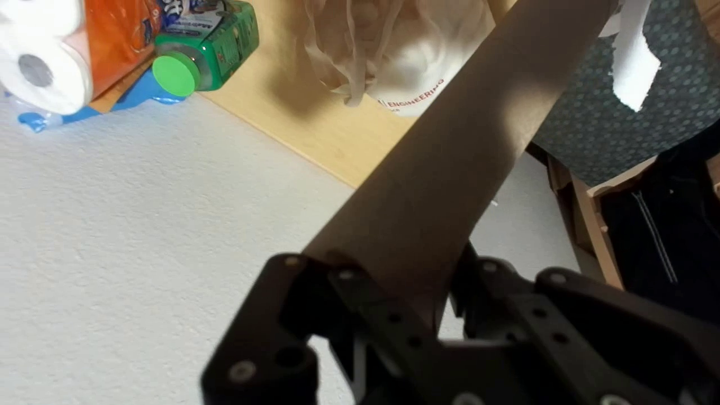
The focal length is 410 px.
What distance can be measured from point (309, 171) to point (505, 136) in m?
0.740

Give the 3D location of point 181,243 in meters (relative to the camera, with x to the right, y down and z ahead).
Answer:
(-0.283, 0.063, 0.644)

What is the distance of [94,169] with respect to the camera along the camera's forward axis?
2.072ft

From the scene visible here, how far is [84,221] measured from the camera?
1.917ft

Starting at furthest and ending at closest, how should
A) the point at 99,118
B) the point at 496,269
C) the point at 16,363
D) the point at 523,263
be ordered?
the point at 523,263 > the point at 99,118 > the point at 16,363 > the point at 496,269

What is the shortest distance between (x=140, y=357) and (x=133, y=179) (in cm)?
27.9

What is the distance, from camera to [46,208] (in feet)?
1.862

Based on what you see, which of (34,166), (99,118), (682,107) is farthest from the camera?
(682,107)

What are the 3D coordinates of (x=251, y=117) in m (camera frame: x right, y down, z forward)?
(-0.225, -0.174, 0.832)

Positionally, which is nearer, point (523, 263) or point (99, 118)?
point (99, 118)

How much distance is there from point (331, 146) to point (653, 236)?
2.703 ft

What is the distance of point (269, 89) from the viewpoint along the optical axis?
30.47 inches

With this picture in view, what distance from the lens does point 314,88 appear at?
29.52 inches

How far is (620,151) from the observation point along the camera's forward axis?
106.3 centimetres

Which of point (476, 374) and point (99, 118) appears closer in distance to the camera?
point (476, 374)

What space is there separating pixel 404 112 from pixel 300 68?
0.763 ft

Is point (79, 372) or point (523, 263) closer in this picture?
point (79, 372)

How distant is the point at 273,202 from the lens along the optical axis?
78.2cm

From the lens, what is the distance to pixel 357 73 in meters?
0.562

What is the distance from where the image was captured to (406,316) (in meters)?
0.097

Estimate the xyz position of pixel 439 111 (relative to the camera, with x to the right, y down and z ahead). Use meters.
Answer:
(0.029, -0.035, 0.158)

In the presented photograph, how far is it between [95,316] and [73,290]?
4.5 centimetres

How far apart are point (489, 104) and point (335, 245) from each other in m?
0.082
